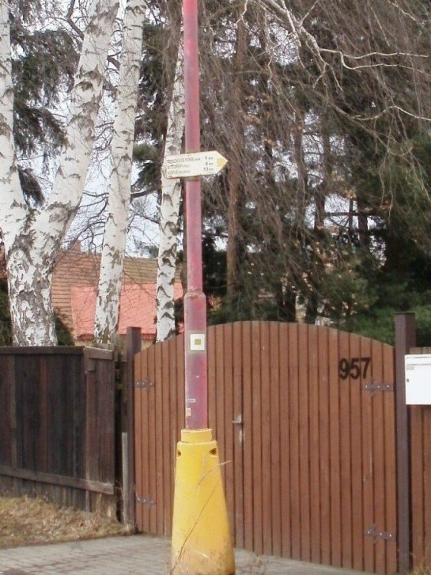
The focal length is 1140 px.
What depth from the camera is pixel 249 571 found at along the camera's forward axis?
8.26 m

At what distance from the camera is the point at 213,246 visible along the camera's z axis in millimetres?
19534

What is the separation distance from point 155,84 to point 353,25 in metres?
6.54

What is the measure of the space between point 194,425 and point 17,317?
643cm

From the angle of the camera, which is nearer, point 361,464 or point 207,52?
point 361,464

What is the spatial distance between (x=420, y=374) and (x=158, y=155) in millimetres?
12235

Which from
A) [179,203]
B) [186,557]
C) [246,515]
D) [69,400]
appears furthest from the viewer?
[179,203]

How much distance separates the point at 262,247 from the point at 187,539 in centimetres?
1021

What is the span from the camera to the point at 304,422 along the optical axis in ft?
29.5

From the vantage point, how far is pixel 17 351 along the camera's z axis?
42.3ft

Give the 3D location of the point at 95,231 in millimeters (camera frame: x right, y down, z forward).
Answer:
(-2106, -986, 19872)

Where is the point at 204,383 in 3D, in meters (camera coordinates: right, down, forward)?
(-0.07, 0.63, 7.48)

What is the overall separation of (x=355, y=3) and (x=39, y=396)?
5555 millimetres

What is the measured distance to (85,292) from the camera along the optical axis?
38.0 metres

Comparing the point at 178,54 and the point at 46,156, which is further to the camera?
the point at 46,156

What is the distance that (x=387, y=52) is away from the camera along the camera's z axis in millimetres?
13433

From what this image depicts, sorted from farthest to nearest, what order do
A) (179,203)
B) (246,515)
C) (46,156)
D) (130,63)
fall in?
(46,156) → (179,203) → (130,63) → (246,515)

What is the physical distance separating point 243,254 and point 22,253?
5.30 meters

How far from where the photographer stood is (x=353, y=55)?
12416 mm

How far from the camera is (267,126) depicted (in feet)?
46.6

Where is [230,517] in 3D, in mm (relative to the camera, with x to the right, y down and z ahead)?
(128, 1966, 9814)

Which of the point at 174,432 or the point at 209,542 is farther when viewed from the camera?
the point at 174,432

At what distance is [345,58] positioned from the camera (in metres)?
13.1
